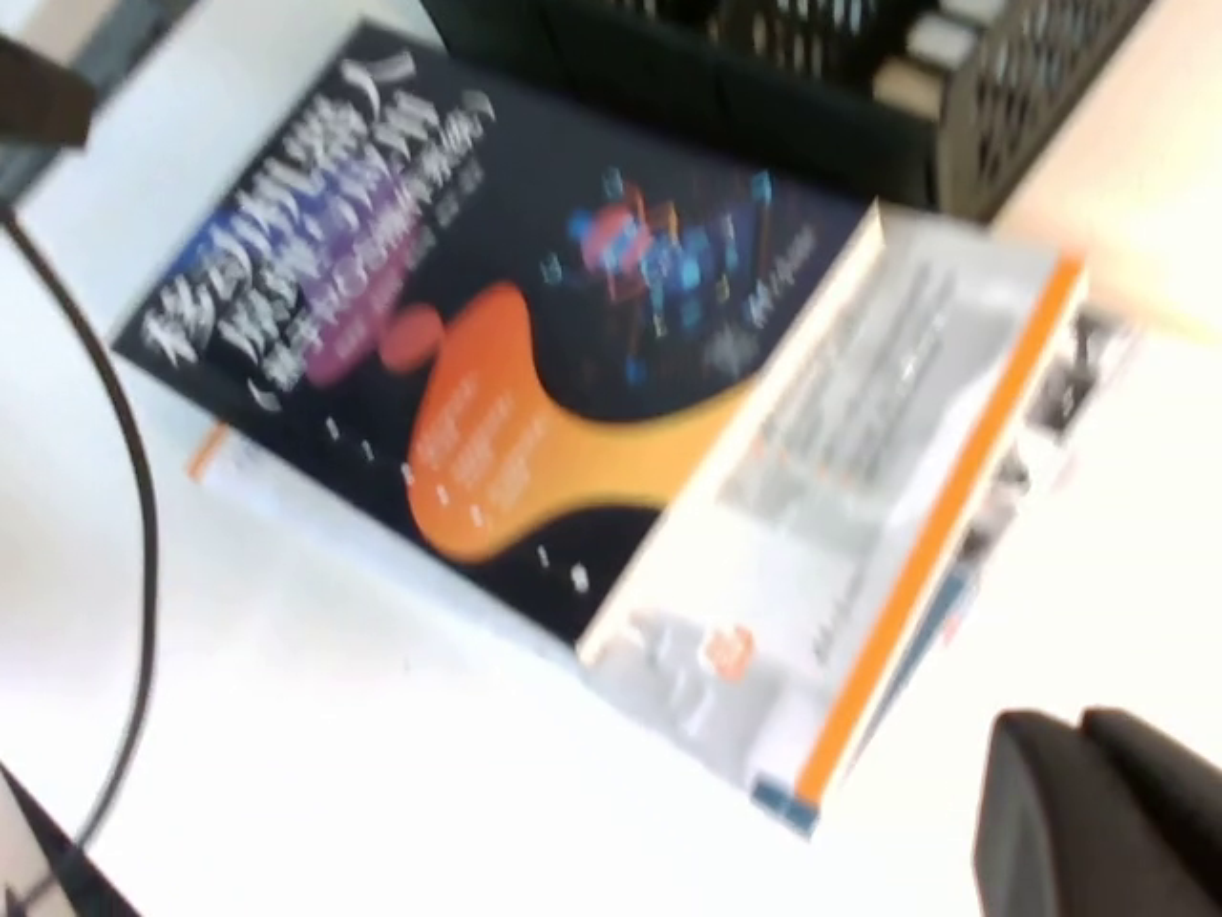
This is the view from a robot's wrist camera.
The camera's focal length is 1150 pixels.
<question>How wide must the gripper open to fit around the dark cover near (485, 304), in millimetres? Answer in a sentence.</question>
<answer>It measures about 160 millimetres.</answer>
